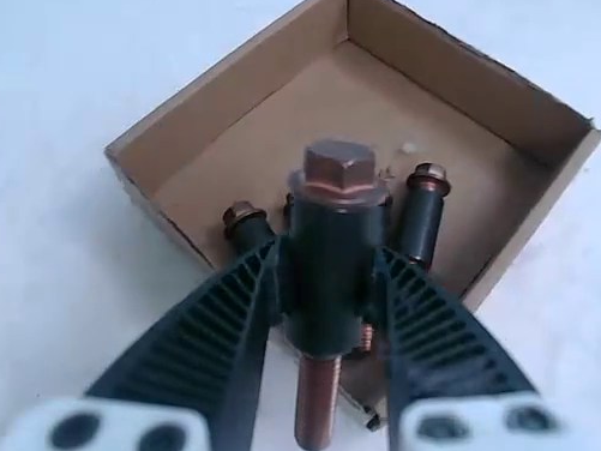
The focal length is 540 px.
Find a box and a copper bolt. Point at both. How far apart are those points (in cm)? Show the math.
Box: at (349, 66), depth ≈ 32.0 cm
Copper bolt: at (317, 374), depth ≈ 13.3 cm
Gap across the image ≈ 11.1 cm
Depth gap = 32.0 - 13.3 = 18.7 cm
Total distance = √(gap across the image² + depth gap²) = √(11.1² + 18.7²) = 21.7 cm
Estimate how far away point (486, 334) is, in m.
0.096
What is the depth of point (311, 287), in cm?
12.4
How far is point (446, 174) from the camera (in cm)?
28.3
